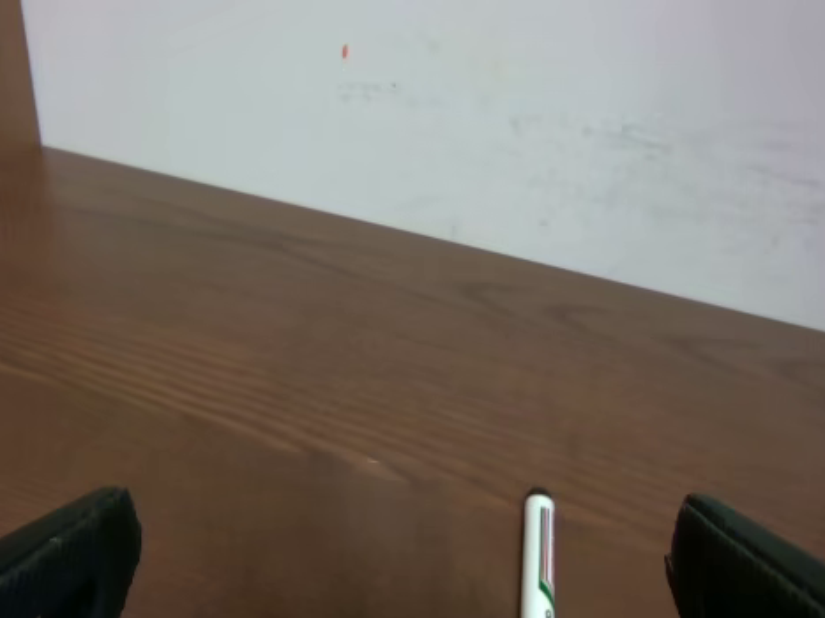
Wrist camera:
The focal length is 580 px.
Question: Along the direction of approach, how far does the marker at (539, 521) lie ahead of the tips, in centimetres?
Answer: 15.1

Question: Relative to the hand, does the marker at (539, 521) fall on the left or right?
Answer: right

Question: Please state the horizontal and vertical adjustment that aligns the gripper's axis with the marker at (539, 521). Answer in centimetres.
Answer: right: 7.4, down: 15.4

